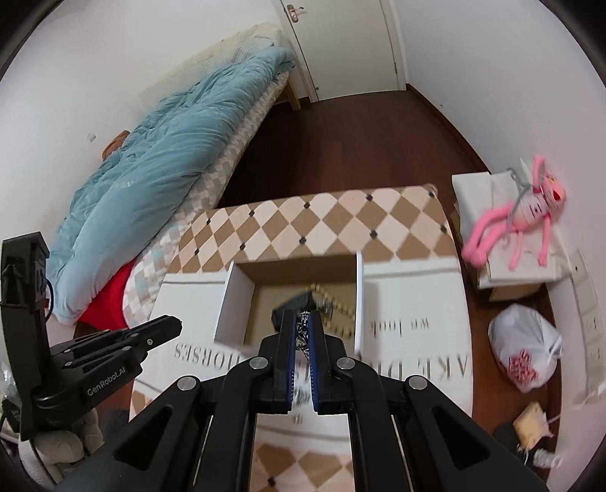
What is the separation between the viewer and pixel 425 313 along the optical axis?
27.3cm

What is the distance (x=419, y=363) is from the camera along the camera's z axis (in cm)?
24.1

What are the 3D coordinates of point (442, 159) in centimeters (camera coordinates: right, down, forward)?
(76.9, -53.5, 102.1)

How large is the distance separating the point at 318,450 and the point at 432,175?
3.896 ft

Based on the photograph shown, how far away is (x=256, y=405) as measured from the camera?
0.062 metres

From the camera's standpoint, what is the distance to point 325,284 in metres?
0.340

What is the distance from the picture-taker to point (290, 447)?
225 mm

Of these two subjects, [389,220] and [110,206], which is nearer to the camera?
[389,220]

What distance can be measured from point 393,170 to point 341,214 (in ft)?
2.809

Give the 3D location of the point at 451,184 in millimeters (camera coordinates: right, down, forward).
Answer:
(719, -348, 915)

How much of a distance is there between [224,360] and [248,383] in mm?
298

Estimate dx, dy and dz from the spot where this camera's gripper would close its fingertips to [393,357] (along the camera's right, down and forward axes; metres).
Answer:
(0.114, 0.088, 0.128)

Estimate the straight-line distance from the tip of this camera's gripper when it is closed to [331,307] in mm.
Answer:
194

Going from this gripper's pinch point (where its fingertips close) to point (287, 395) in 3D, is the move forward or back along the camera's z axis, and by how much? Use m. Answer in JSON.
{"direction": "back", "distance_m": 0.065}

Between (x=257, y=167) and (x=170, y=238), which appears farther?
(x=257, y=167)

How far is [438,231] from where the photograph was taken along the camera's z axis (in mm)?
329

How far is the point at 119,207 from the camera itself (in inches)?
16.92

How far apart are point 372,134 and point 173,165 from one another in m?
1.243

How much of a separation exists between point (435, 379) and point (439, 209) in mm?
278

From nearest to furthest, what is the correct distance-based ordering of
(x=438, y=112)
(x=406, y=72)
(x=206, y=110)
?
1. (x=206, y=110)
2. (x=438, y=112)
3. (x=406, y=72)

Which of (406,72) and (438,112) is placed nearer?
(438,112)

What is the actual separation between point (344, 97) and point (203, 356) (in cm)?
228.2

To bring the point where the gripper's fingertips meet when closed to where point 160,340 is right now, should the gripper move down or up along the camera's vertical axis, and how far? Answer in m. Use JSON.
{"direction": "down", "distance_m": 0.030}

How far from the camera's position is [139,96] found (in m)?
1.563

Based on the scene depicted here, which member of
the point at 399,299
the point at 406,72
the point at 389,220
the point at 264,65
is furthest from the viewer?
the point at 406,72

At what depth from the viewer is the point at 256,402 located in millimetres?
62

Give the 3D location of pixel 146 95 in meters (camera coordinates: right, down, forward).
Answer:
(-1.607, -1.682, 1.584)
